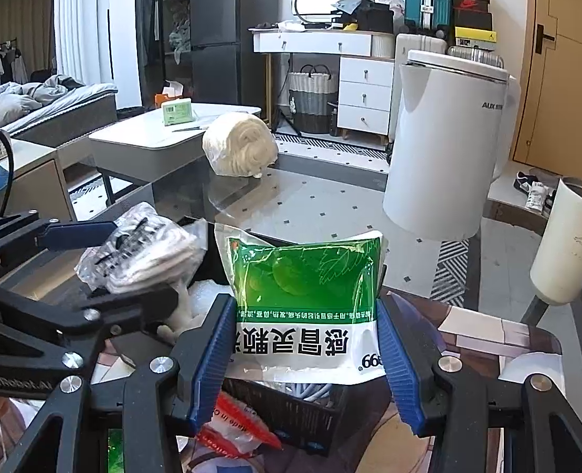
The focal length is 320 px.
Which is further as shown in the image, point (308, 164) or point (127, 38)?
point (127, 38)

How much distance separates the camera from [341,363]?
113 millimetres

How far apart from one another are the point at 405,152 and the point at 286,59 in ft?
7.352

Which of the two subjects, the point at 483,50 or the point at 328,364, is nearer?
the point at 328,364

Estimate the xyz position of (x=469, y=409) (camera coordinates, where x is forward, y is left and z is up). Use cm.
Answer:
(5.7, -4.0, -4.0)

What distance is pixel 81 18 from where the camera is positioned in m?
2.223

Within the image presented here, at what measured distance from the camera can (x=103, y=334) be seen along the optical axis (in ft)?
0.369

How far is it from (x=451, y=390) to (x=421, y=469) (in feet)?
0.501

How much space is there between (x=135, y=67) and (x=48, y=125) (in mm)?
1664

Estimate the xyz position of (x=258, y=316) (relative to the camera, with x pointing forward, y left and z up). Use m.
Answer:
(0.119, 0.012, -0.030)

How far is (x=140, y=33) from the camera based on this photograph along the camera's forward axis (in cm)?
231.5

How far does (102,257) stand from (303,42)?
2.067 meters

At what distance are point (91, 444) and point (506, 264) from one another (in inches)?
16.47

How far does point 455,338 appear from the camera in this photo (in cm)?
24.6

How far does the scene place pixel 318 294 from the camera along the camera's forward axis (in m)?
0.121

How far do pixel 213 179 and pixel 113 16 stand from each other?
10.563ft

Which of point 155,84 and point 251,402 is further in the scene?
point 155,84

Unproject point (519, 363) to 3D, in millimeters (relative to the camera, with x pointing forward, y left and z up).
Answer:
(213, -198, -114)

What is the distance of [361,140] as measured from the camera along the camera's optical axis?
206.0 centimetres

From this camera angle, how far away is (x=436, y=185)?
13.79 inches

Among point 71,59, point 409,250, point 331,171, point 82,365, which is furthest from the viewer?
point 71,59

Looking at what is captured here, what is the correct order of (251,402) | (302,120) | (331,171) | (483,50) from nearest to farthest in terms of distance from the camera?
1. (251,402)
2. (331,171)
3. (483,50)
4. (302,120)

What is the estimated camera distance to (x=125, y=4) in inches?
86.13
